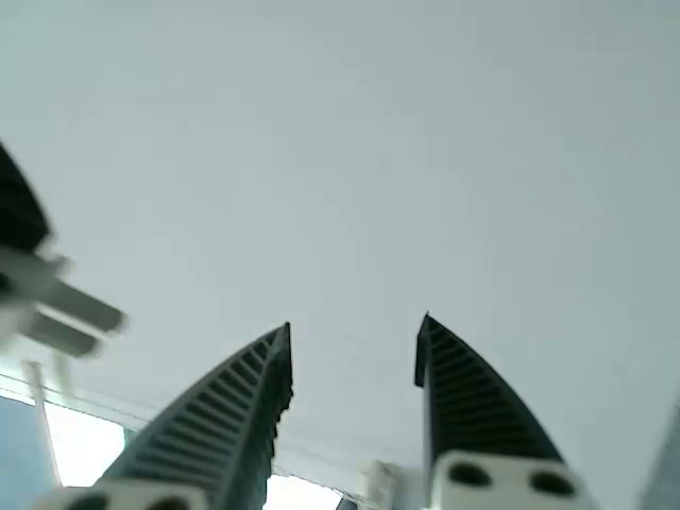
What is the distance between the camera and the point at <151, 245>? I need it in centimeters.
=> 60.9 cm
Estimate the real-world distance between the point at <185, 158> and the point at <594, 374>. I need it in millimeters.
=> 479 mm
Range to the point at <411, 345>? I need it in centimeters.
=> 51.6 cm
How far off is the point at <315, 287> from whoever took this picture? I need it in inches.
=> 21.2 in
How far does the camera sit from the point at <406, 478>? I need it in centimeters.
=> 57.4 cm
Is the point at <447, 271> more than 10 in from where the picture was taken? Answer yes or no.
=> Yes
